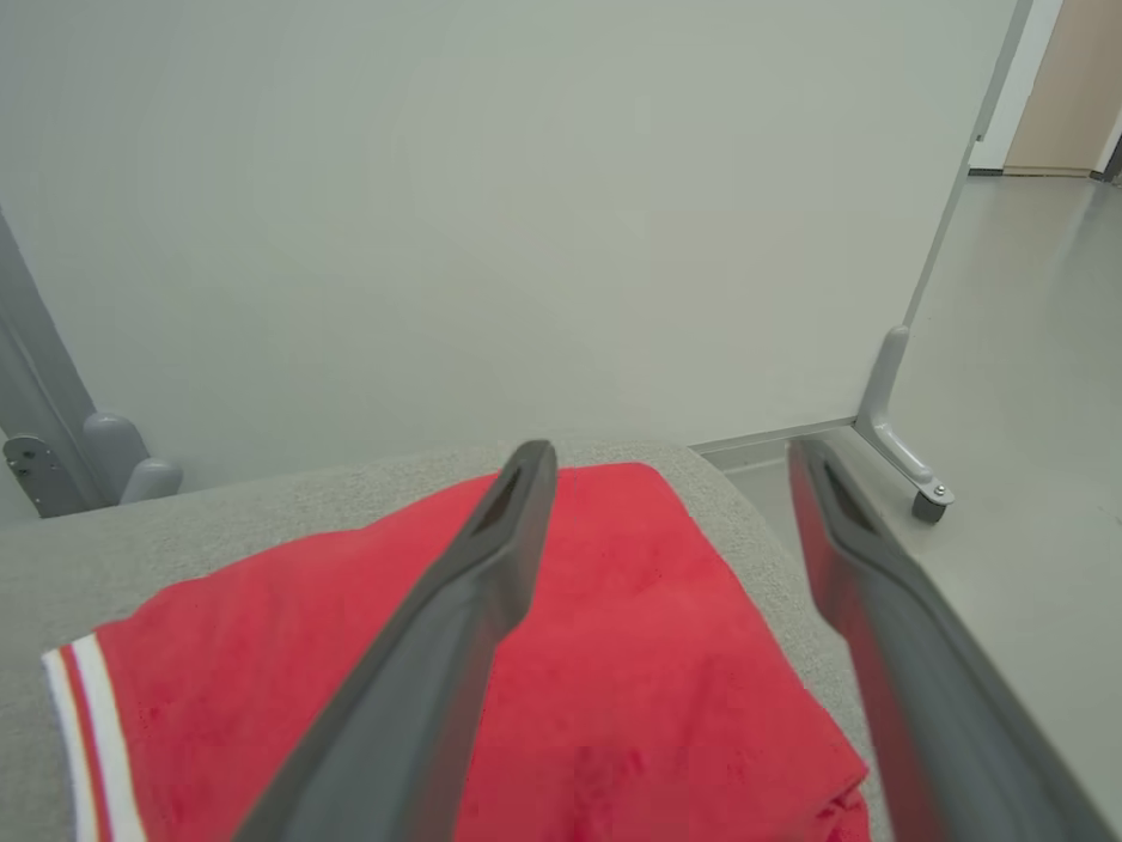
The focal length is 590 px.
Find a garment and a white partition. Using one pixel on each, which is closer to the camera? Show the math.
Garment: at (626, 652), depth ~ 20.1 cm
White partition: at (483, 197), depth ~ 51.7 cm
Depths: 20.1 < 51.7
Closer to the camera: garment
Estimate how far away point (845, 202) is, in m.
0.688
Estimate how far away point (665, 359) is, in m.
0.711
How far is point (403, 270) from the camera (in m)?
0.525
